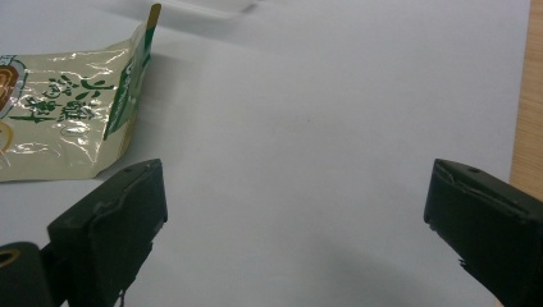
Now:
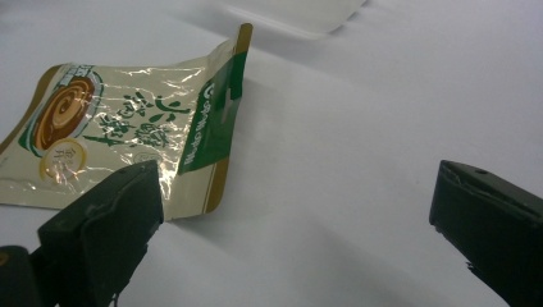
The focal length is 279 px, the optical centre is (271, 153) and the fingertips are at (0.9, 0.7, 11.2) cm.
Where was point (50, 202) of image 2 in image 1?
out of view
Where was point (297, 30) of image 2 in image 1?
[212, 11]
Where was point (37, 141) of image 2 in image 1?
out of view
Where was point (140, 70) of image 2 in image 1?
[64, 56]
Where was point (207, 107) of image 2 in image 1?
[128, 81]
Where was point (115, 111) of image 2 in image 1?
[41, 93]
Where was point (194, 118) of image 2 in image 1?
[117, 92]
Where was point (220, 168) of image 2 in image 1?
[130, 123]
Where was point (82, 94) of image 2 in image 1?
[5, 80]
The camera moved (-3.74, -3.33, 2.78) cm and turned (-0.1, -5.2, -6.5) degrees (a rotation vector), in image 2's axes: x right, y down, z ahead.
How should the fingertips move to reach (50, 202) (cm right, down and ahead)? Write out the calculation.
In image 1: out of view, so can't triangulate
Depth ≈ 16.2 cm
Right of the camera = (x − centre x) × depth ÷ focal length = (50 − 271) × 16.2 ÷ 279 = -12.8 cm
Down from the camera = (y − centre y) × depth ÷ focal length = (202 − 153) × 16.2 ÷ 279 = 2.8 cm
From the fingertips = (right, down, depth) − fingertips = (-12.8, 2.8, 16.2) − (0.9, 0.7, 11.2) = (-13.7, 2.1, 5.0) cm
Between the fingers? no
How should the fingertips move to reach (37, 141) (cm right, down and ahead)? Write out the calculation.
In image 1: out of view, so can't triangulate
Depth ≈ 17.9 cm
Right of the camera = (x − centre x) × depth ÷ focal length = (37 − 271) × 17.9 ÷ 279 = -15.0 cm
Down from the camera = (y − centre y) × depth ÷ focal length = (141 − 153) × 17.9 ÷ 279 = -0.8 cm
From the fingertips = (right, down, depth) − fingertips = (-15.0, -0.8, 17.9) − (0.9, 0.7, 11.2) = (-15.9, -1.5, 6.7) cm
Between the fingers? no
